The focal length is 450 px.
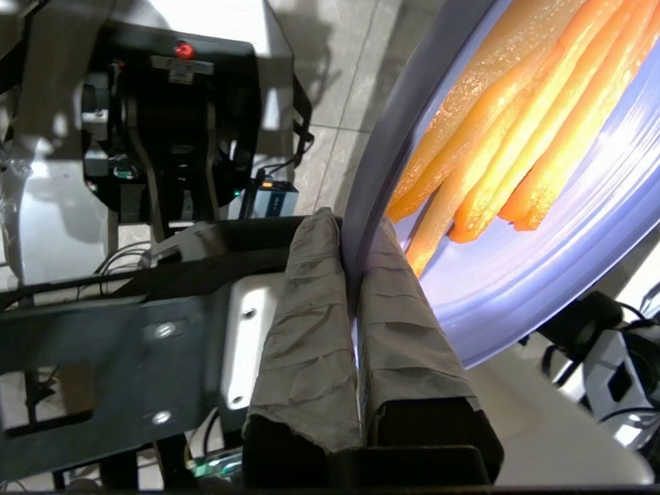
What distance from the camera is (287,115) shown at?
0.963 meters

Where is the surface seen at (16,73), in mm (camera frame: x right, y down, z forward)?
(-494, -274, 677)

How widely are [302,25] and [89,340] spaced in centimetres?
100.9

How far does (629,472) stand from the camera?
0.270 meters

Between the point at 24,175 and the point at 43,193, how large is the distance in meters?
0.043

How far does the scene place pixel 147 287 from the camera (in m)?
0.320

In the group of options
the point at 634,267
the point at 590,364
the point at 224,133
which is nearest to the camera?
the point at 590,364

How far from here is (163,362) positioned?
13.06 inches

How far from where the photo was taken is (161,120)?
0.854 m

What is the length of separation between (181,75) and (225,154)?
0.196 m

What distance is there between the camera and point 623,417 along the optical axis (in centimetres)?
50.1

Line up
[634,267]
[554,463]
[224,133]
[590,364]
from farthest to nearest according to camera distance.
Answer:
[224,133] → [634,267] → [590,364] → [554,463]

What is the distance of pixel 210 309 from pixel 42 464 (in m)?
0.162

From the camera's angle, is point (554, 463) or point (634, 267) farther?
point (634, 267)

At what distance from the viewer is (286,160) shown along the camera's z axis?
101.5cm

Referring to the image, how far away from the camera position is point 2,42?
0.803 meters

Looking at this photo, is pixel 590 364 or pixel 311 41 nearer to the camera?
pixel 590 364

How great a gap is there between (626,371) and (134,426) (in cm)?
49.5

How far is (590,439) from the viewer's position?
0.287 meters

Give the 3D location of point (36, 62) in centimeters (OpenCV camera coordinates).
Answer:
(-45.7, -28.9, 67.1)

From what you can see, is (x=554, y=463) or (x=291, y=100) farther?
(x=291, y=100)

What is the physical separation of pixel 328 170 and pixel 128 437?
45.29 inches

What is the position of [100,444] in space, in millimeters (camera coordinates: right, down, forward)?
(-176, 151, 329)
